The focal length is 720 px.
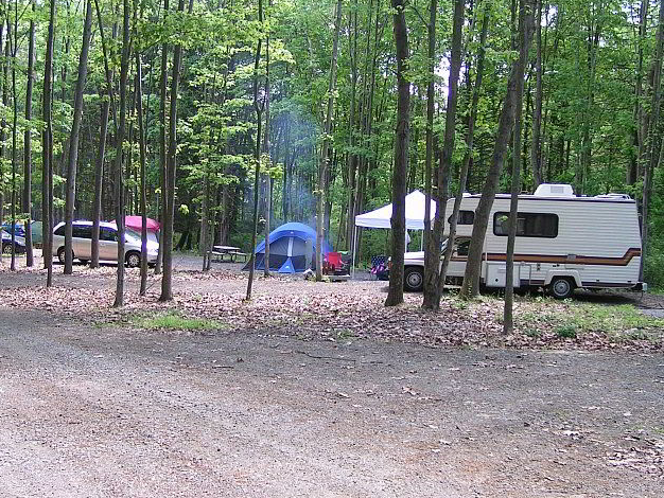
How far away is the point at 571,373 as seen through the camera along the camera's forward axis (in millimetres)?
8234

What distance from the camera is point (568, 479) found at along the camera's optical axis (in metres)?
4.53

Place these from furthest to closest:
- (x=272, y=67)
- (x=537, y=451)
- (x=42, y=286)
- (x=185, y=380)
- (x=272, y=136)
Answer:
(x=272, y=136) > (x=272, y=67) > (x=42, y=286) > (x=185, y=380) > (x=537, y=451)

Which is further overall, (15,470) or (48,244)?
(48,244)

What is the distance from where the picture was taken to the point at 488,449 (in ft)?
16.8

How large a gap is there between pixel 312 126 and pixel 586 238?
18.8 meters

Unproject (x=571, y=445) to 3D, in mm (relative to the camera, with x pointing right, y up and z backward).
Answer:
(1725, -1420, -5292)

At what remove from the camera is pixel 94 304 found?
13.6 metres

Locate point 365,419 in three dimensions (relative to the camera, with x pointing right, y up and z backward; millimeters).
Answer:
(269, -1377, -5880)

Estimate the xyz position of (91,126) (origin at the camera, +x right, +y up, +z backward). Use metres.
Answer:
(-12.90, 6.58, -38.46)

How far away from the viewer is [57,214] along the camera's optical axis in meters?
46.5

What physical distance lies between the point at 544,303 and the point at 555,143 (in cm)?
1629

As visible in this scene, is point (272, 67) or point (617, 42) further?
point (272, 67)

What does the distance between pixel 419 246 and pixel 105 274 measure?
562 inches

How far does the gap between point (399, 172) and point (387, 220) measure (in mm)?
8381

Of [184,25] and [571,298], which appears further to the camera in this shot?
[571,298]

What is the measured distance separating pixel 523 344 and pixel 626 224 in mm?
8963

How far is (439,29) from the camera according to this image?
54.2ft

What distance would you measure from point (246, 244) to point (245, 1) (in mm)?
22978

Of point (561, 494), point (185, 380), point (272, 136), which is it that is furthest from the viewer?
point (272, 136)

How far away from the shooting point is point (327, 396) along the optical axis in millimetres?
6668

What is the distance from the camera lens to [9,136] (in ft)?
79.6

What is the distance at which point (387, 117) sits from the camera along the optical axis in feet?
103
